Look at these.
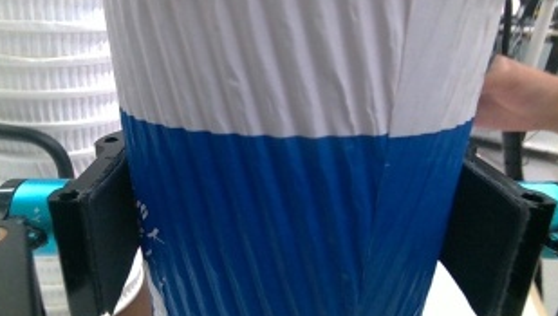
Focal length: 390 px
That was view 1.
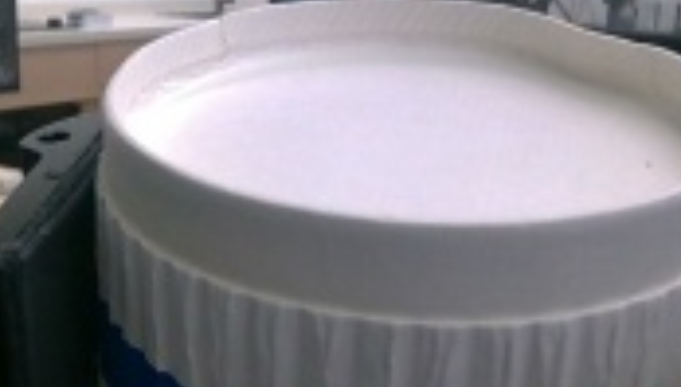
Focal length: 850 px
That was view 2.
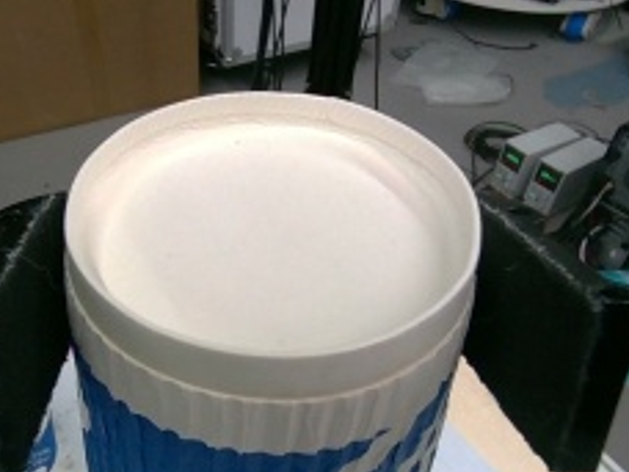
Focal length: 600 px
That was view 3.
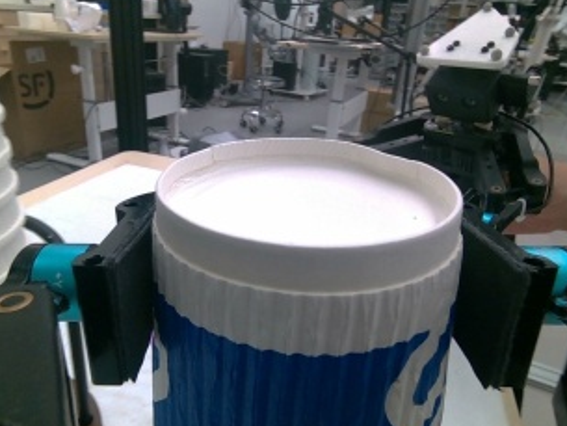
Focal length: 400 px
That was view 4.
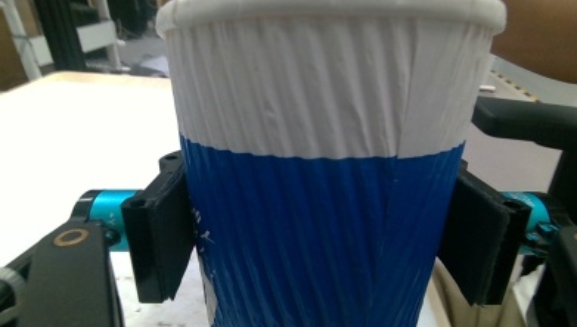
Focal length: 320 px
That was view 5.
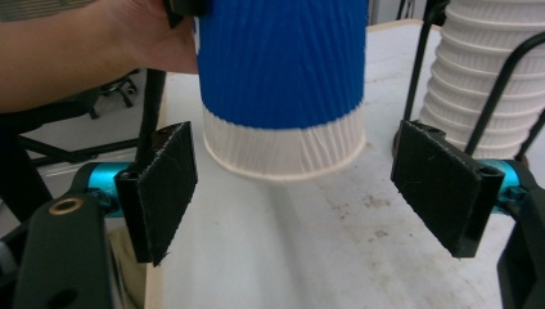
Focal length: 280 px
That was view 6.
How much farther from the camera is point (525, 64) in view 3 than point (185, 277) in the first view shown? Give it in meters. 2.380 m
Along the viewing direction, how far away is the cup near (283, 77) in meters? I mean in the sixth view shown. 0.089 m
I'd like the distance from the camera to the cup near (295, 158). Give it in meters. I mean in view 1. 0.055 m
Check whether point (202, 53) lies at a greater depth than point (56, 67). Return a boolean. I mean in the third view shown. True
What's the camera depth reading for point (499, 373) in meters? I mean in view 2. 0.065 m
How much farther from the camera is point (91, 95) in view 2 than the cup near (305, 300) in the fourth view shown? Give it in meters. 2.758 m
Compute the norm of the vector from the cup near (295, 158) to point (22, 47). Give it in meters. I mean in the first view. 0.150 m
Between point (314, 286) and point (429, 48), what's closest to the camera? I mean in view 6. Point (314, 286)
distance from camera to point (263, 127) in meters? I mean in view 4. 3.333 m
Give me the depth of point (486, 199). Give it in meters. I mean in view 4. 0.228 m
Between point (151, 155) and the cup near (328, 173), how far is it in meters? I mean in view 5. 0.324 m
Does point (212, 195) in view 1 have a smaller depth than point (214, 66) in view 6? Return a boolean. True
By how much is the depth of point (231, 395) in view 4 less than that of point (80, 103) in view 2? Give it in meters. 2.723 m
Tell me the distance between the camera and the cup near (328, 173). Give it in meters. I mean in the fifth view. 0.055 m
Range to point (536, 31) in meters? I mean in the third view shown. 2.688 m
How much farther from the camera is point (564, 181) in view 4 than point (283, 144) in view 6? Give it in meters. 0.200 m
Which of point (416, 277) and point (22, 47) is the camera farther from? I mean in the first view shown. Point (22, 47)
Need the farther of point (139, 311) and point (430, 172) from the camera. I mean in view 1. Point (139, 311)
